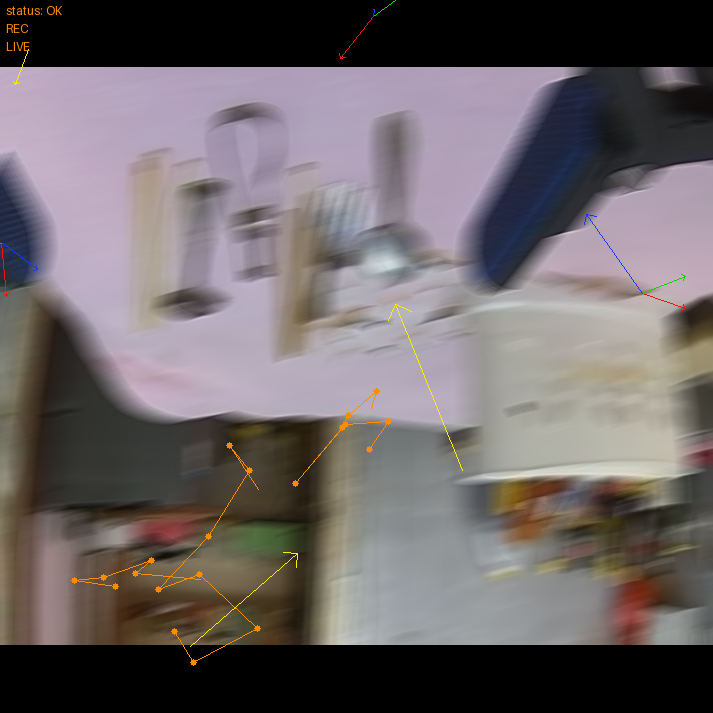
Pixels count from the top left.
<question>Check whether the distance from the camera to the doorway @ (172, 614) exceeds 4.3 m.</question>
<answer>No.</answer>
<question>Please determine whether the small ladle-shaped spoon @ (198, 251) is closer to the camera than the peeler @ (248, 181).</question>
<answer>No.</answer>
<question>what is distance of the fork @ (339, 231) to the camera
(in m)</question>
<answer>The depth of the fork @ (339, 231) is 0.281 m.</answer>
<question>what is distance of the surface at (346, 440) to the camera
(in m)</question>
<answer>The z-distance from the camera to the surface at (346, 440) is 1.020 m.</answer>
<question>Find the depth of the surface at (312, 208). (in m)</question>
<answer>The distance from the camera to the surface at (312, 208) is 0.266 m.</answer>
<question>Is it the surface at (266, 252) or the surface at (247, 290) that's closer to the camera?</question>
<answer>Of the surface at (266, 252) and the surface at (247, 290), the one in front from the camera's view is the surface at (266, 252).</answer>
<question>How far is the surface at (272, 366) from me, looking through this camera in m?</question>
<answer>The camera is separated from the surface at (272, 366) by 0.508 m.</answer>
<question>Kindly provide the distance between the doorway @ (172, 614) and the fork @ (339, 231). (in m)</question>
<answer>Straight-line distance, the doorway @ (172, 614) to the fork @ (339, 231): 2.208 m.</answer>
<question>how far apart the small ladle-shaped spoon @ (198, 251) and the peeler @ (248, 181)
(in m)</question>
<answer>The distance of the small ladle-shaped spoon @ (198, 251) from the peeler @ (248, 181) is about 0.074 m.</answer>
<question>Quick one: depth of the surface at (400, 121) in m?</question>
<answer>The surface at (400, 121) is at a depth of 0.203 m.</answer>
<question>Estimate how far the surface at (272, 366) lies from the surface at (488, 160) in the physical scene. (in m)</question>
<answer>The distance from the surface at (488, 160) to the surface at (272, 366) is 0.337 m.</answer>
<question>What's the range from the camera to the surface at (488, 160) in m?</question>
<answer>The scene depth at the surface at (488, 160) is 0.225 m.</answer>
